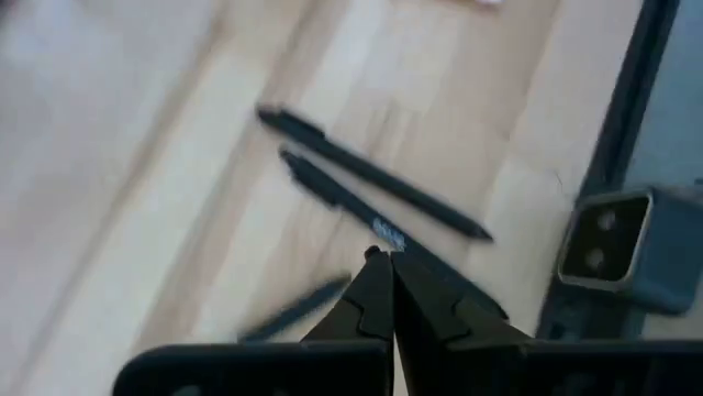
The estimated depth of the surface at 52,84 from the camera is 0.206 m.
The surface at 371,44 is at a depth of 0.206 m.
The z-distance from the camera to the surface at 227,50 is 0.207 m.
The z-distance from the camera to the surface at 64,298 is 0.186 m.
Straight-line distance, the surface at 538,35 to the surface at 272,151: 0.166 m.
